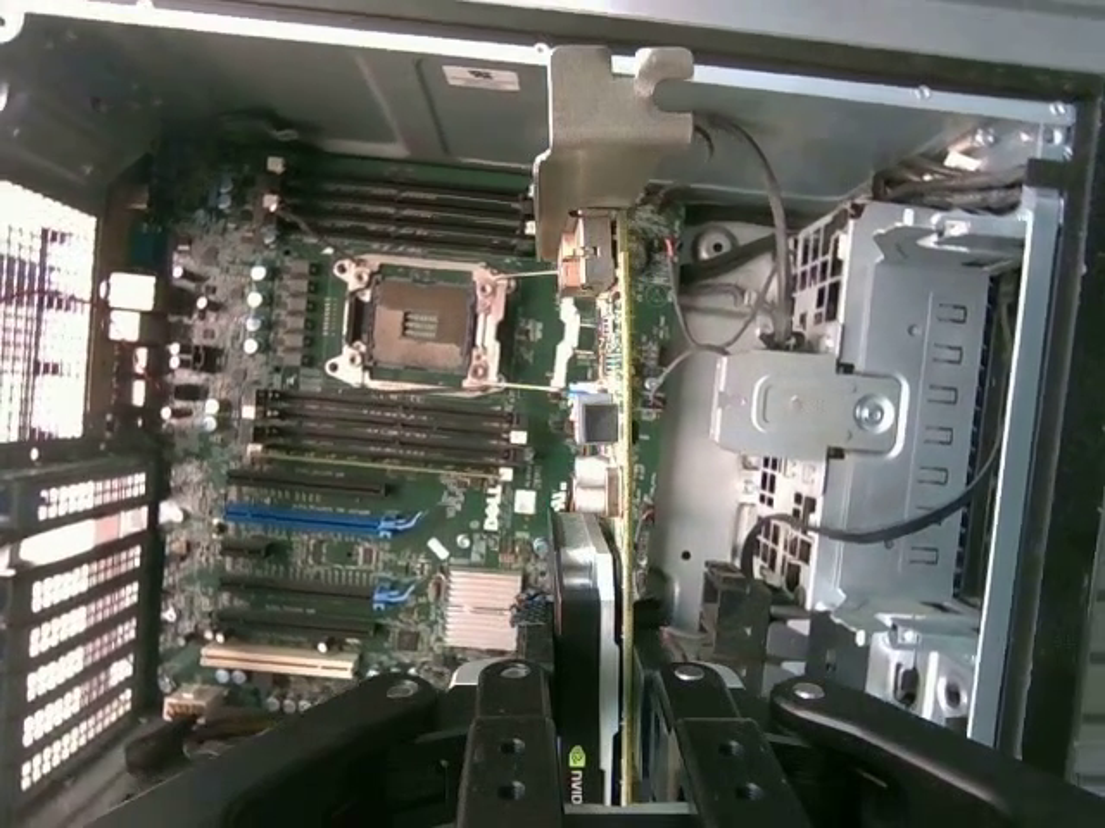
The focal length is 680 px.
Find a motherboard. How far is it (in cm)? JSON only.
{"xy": [397, 392], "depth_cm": 38.6}
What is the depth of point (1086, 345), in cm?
24.9
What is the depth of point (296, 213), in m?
0.382
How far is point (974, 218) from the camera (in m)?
0.257
